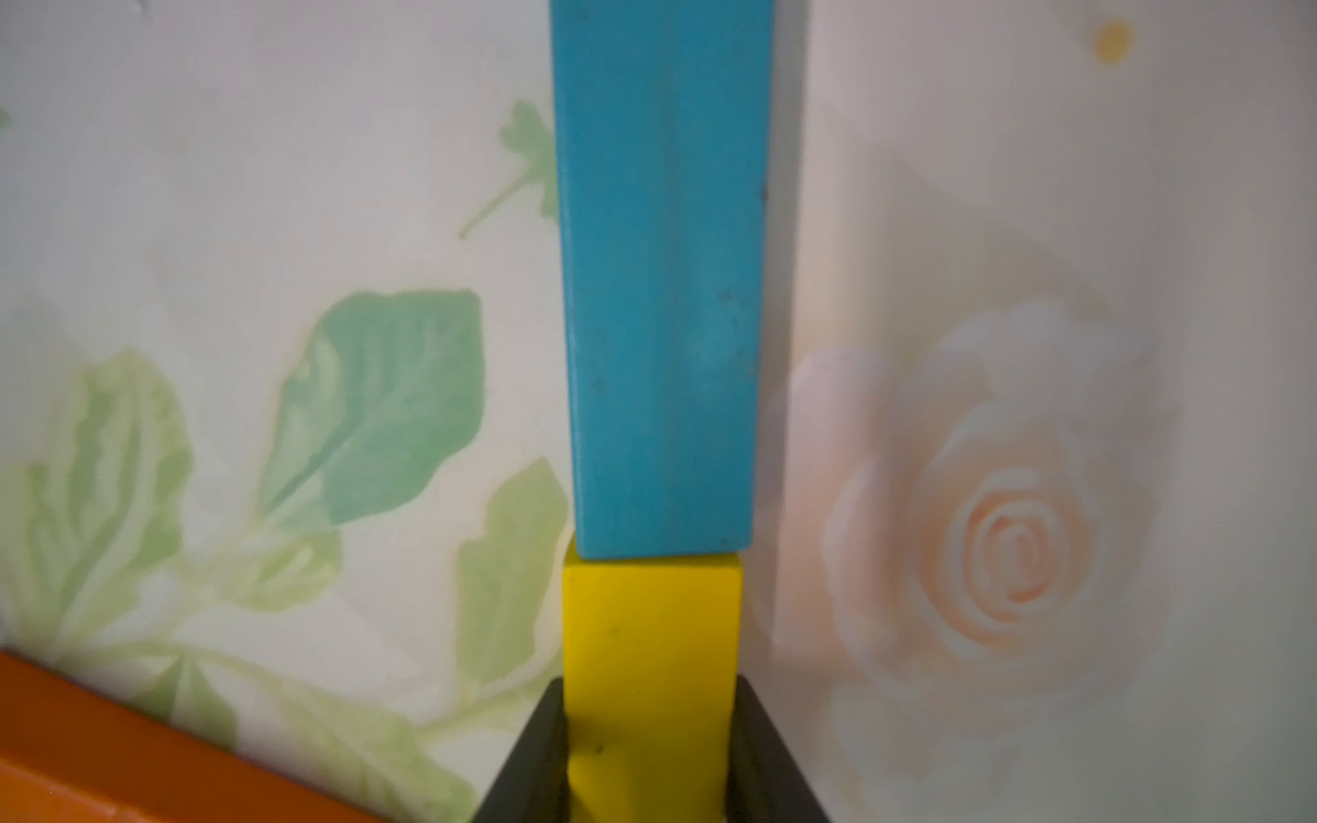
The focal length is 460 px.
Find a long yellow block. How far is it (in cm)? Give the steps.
Position in the image: (651, 615)
Edges: (564, 683), (734, 683)
Size in pixels = 734 - 564 = 170 px
Actual size ~ 2.9 cm
Depth = focal length * actual size / size in pixels = 460 * 2.9 / 170 = 7.8 cm
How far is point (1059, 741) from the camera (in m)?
0.110
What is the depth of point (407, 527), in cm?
8.9
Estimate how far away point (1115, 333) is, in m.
0.088
